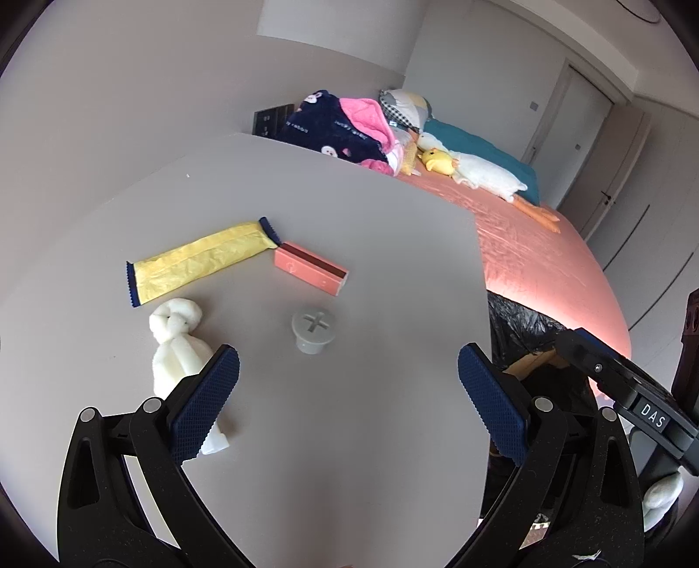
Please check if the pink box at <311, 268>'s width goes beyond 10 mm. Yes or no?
yes
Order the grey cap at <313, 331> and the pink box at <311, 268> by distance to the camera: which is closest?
the grey cap
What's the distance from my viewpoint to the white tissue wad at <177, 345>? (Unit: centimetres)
13.8 cm
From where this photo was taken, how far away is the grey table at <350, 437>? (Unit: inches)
6.1 in
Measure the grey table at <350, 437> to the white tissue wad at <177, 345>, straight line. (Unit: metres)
0.125 m
